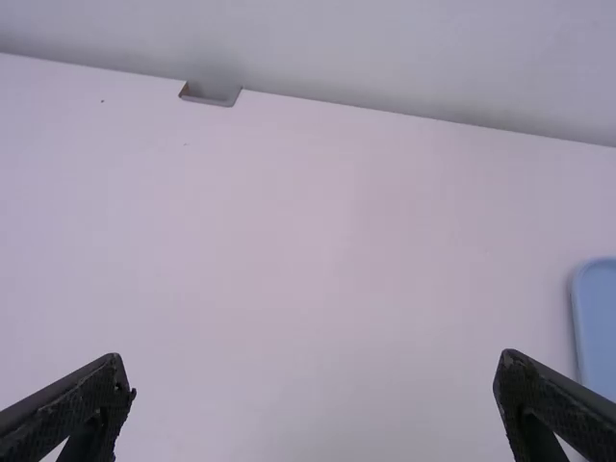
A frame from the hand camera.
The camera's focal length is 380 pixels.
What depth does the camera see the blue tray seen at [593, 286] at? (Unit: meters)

0.289

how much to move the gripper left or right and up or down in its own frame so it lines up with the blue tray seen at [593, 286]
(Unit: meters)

0.219 to the right, 0.089 down

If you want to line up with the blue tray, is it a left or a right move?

right

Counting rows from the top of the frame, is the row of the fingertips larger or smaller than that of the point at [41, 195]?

larger

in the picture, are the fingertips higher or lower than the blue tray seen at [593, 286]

lower

